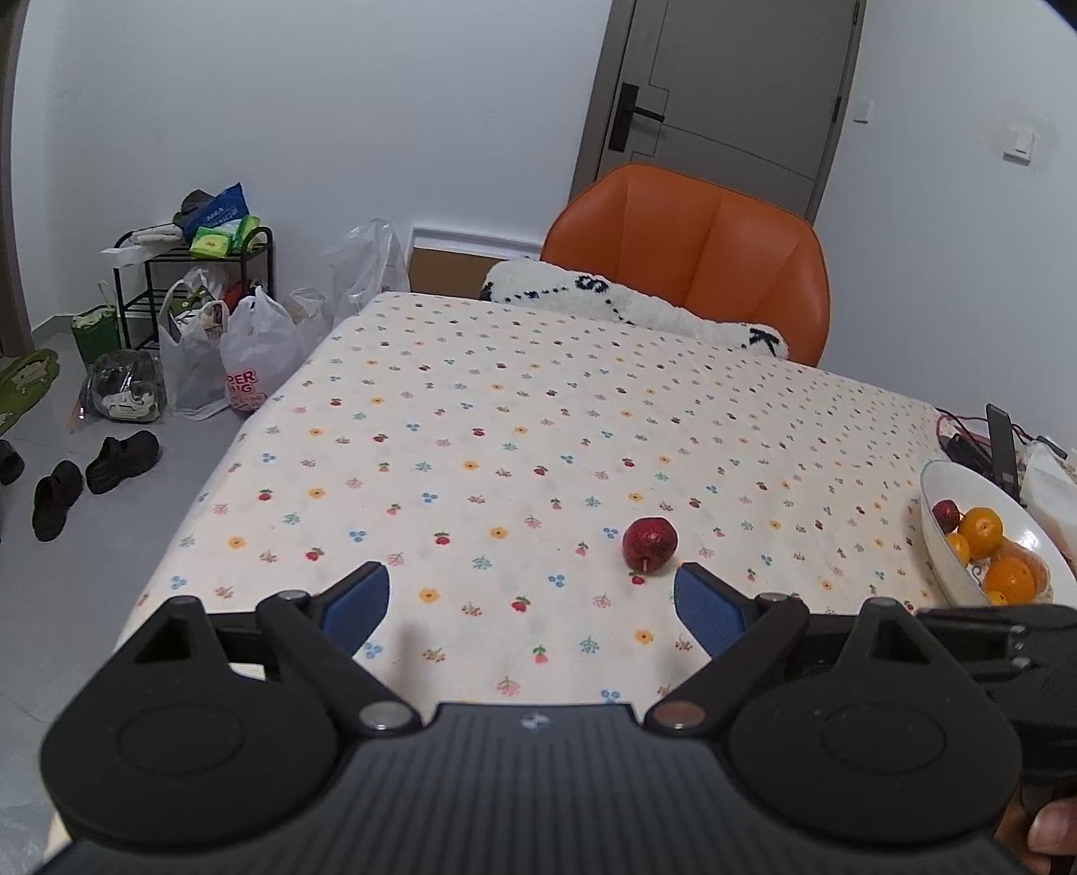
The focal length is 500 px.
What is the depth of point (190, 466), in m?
1.167
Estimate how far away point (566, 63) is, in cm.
119.5
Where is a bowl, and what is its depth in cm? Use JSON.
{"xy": [937, 532], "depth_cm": 22.3}
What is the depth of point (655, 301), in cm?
71.8
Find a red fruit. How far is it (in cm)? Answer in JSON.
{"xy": [648, 542], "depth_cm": 21.2}
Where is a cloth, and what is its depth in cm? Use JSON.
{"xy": [539, 418], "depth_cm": 30.9}
